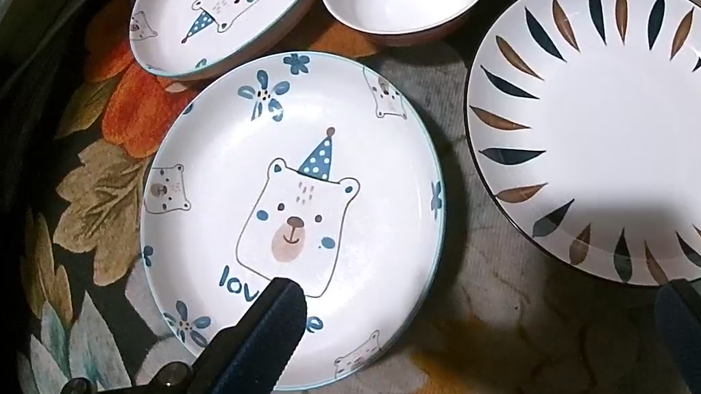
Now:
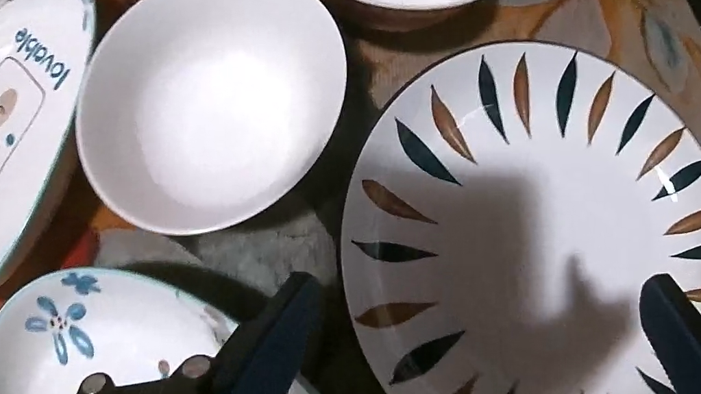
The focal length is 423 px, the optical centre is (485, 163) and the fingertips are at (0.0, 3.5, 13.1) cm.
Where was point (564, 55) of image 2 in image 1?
out of view
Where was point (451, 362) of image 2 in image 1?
[530, 167]
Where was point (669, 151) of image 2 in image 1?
out of view
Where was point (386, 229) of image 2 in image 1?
[506, 71]
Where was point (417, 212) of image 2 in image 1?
[530, 69]
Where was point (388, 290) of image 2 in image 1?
[497, 107]
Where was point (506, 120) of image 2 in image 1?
[607, 28]
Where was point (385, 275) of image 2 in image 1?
[497, 98]
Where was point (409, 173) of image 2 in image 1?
[529, 43]
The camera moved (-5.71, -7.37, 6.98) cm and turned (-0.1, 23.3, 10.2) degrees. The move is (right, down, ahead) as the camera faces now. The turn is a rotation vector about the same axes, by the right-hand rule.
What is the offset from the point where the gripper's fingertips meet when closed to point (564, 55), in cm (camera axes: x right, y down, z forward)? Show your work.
Same point in image 1: out of view, so can't triangulate
Estimated depth ≈ 20.8 cm
Right of the camera ≈ 4.0 cm
Down from the camera ≈ -5.5 cm
Offset = (right, down, depth) - fingertips = (4.0, -5.5, 20.8) - (0.0, 3.5, 13.1) = (4.0, -9.0, 7.7) cm
Between the fingers? no
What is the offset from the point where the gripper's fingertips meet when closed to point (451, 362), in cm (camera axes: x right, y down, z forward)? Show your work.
Same point in image 1: (530, 167)
Lens distortion: too large to triangulate
Estimated depth ≈ 15.6 cm
Right of the camera ≈ -1.4 cm
Down from the camera ≈ 8.0 cm
Offset = (right, down, depth) - fingertips = (-1.4, 8.0, 15.6) - (0.0, 3.5, 13.1) = (-1.4, 4.5, 2.5) cm
Between the fingers? no
